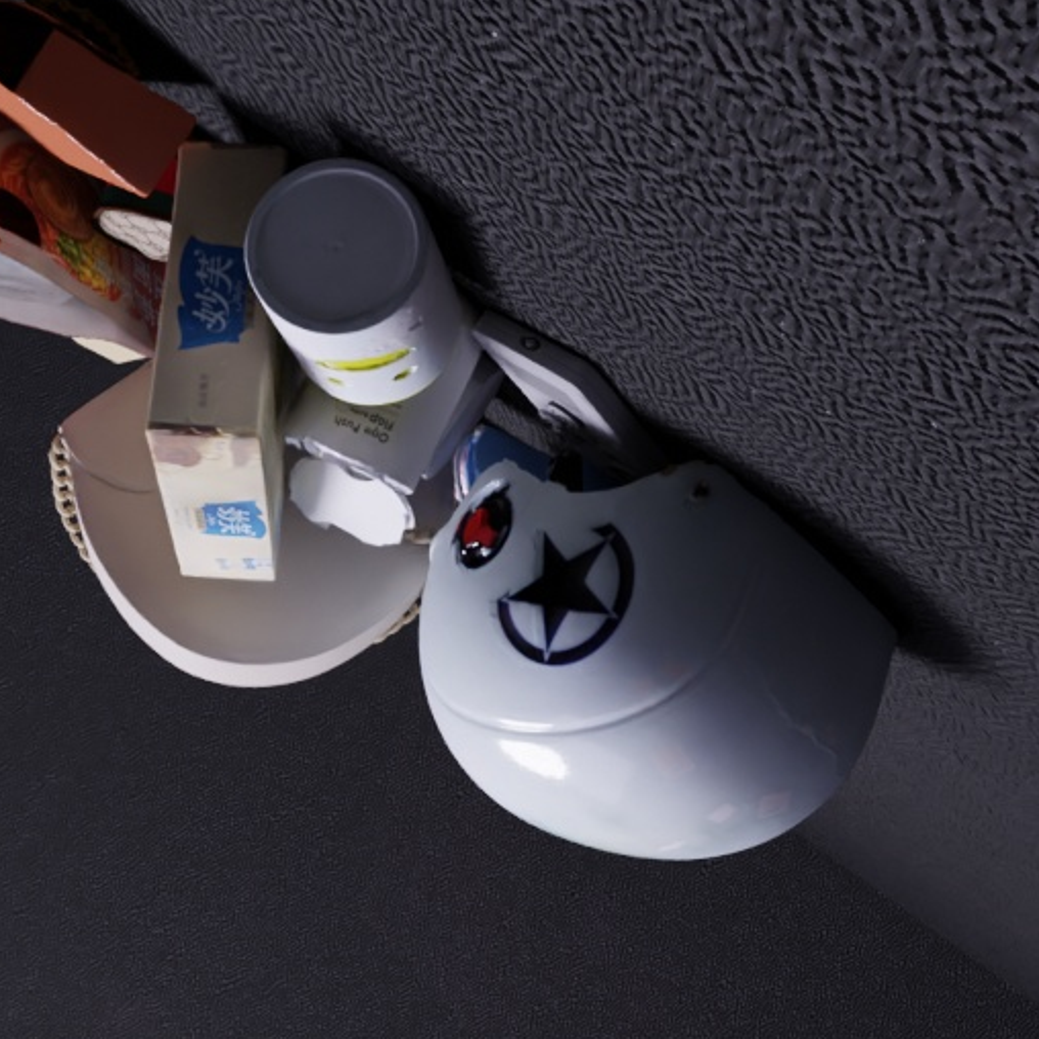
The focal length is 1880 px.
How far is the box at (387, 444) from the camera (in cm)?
97.3
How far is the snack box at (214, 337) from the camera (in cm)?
95.7
